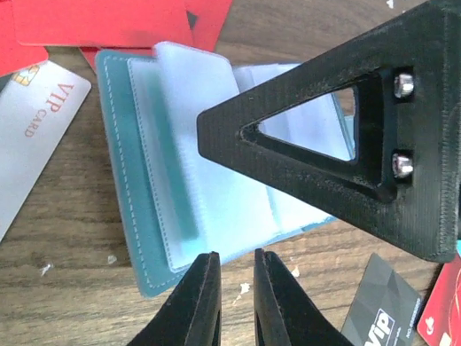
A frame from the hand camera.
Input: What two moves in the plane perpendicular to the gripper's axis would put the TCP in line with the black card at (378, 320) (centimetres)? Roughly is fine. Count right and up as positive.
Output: 9, -12
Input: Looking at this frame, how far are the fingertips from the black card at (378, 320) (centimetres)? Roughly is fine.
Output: 16
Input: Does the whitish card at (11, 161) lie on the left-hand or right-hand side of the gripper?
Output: left
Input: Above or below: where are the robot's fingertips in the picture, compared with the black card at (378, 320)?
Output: above
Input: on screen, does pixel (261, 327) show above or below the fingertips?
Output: below
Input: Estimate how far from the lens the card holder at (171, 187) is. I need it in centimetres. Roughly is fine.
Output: 15
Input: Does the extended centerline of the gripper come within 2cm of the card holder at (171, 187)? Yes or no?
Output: no
